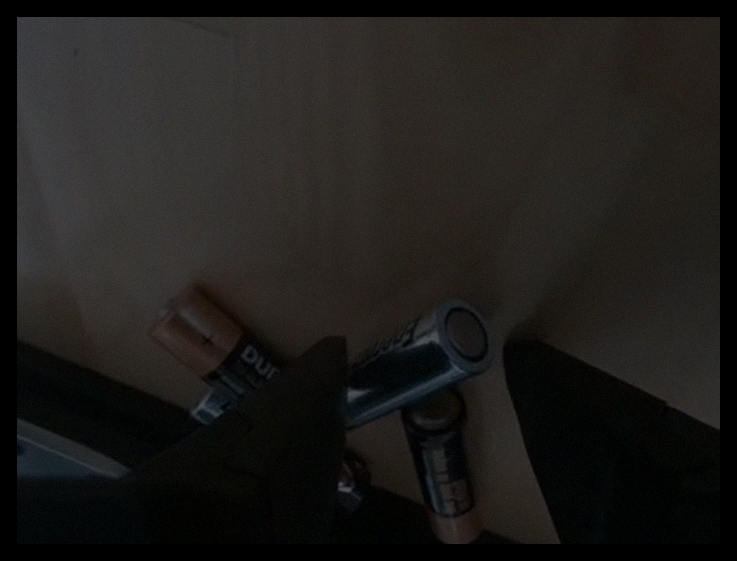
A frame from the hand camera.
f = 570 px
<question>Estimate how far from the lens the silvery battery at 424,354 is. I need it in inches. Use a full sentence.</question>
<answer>The image puts the silvery battery at 424,354 at a depth of 3.9 inches.</answer>
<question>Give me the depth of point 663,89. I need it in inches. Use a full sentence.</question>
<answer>From the lens, point 663,89 is about 2.6 inches away.</answer>
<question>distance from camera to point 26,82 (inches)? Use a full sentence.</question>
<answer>The distance between the lens and point 26,82 is 4.0 inches.</answer>
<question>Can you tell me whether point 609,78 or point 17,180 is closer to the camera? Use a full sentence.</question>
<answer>Of point 17,180 and point 609,78, the one nearer the lens is point 609,78.</answer>
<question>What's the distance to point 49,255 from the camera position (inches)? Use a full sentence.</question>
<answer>Relative to the camera, point 49,255 sits at a depth of 5.3 inches.</answer>
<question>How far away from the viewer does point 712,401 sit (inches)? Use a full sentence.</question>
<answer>Point 712,401 lies at roughly 3.8 inches from the camera.</answer>
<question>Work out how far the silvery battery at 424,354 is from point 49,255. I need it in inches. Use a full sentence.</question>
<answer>The distance separating the silvery battery at 424,354 and point 49,255 is roughly 3.7 inches.</answer>
